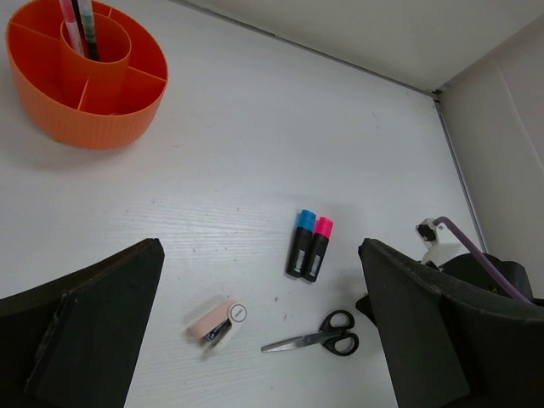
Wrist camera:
Q: How far back from the lens is point column 238, row 188?
A: about 48.7 centimeters
Q: Give me the depth of point column 388, row 144.
A: about 71.6 centimeters
Q: Calculate the distance from point column 388, row 144 to point column 40, row 368.
A: about 72.9 centimeters
Q: distance from camera to point column 40, row 368?
A: about 7.3 centimeters
Q: I wonder if point column 338, row 287 is further away from the camera than point column 43, row 341. Return a boolean.
A: true
Q: What is the depth value of point column 310, row 149?
A: about 59.0 centimeters
